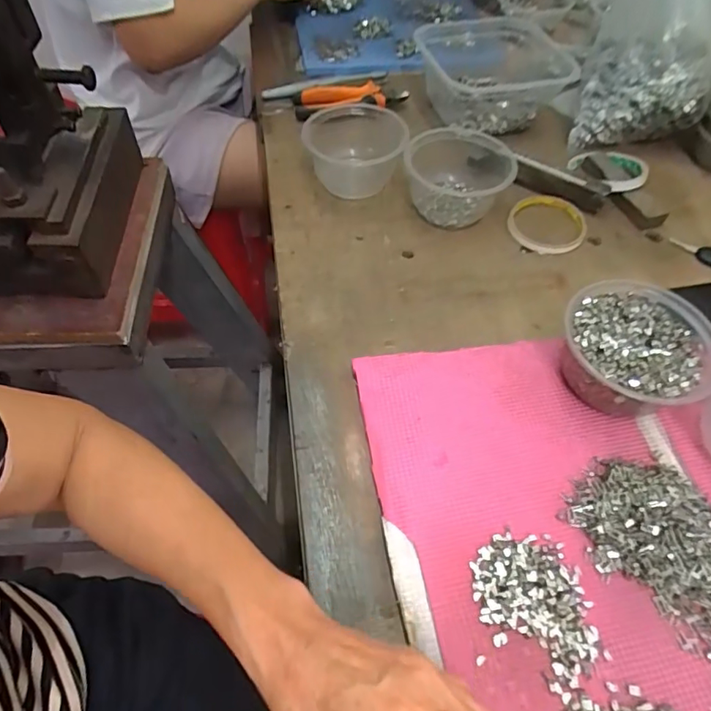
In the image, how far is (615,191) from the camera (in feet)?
1.899

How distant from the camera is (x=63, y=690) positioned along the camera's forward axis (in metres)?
0.372

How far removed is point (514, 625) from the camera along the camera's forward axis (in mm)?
335

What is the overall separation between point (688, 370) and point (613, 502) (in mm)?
119

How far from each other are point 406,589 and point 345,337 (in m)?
0.220

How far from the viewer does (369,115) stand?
62.4cm

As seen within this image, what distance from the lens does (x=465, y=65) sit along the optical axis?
769 millimetres

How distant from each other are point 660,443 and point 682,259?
0.242 m

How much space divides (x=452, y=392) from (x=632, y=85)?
0.481 metres

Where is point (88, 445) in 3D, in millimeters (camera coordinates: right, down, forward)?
(-175, 59, 329)

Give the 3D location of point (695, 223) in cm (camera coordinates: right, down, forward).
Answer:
(37.6, -14.6, 58.3)

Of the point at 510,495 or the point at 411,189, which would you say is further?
the point at 411,189

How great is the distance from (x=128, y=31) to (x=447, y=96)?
467mm

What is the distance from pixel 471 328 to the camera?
1.640 ft

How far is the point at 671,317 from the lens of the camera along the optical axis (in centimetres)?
43.0

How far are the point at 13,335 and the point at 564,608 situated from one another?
54.2 centimetres

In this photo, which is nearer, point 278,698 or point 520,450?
point 278,698

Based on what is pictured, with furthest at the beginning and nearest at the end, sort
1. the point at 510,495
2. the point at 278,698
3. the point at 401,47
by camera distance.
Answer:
the point at 401,47 > the point at 510,495 > the point at 278,698

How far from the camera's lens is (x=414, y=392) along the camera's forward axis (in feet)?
1.423

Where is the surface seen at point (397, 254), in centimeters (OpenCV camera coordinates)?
(4.4, -10.7, 54.3)

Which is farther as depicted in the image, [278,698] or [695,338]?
[695,338]

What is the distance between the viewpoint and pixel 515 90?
63.2cm

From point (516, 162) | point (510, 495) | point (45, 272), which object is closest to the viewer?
point (510, 495)
